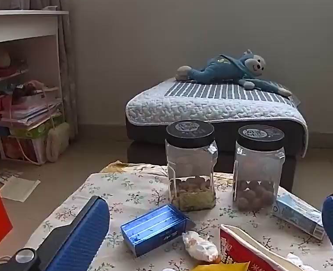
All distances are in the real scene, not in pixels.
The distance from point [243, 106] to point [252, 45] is 0.61 m.
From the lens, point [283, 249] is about 0.41 m away.
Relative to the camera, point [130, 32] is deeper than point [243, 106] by 0.56 m.
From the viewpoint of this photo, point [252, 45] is 1.24 m away.
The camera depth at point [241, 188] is 0.51 m.
